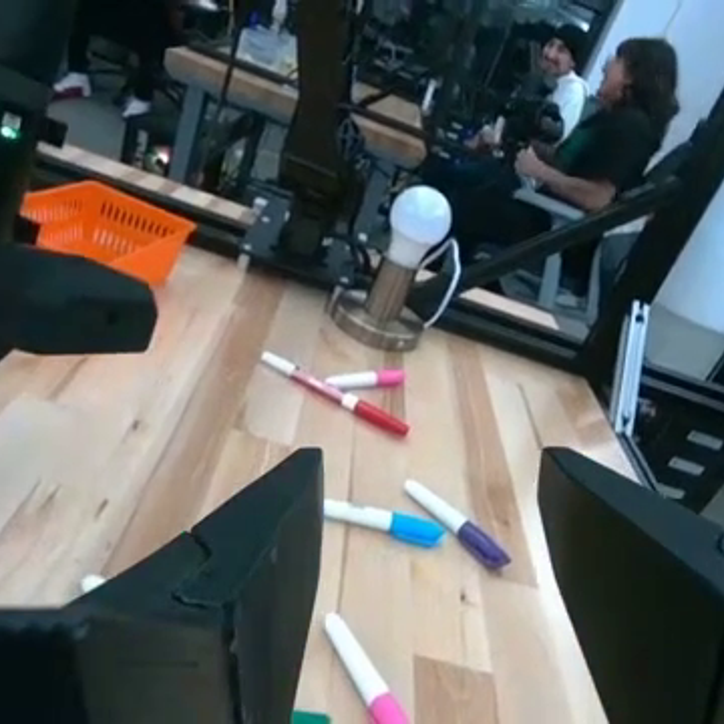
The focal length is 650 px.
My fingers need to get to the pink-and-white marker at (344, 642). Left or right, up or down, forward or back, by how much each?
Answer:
28 millimetres left, then 186 millimetres down, then 164 millimetres forward
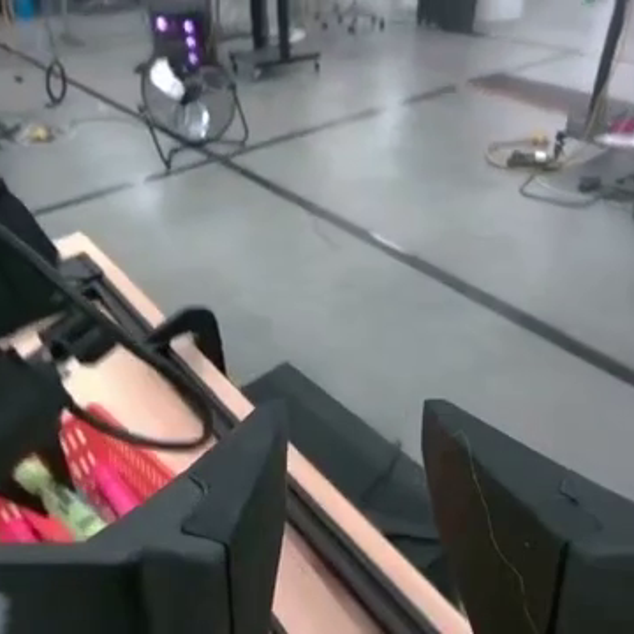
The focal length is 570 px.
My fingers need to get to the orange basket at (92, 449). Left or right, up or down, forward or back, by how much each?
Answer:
172 millimetres left, then 194 millimetres down, then 281 millimetres forward
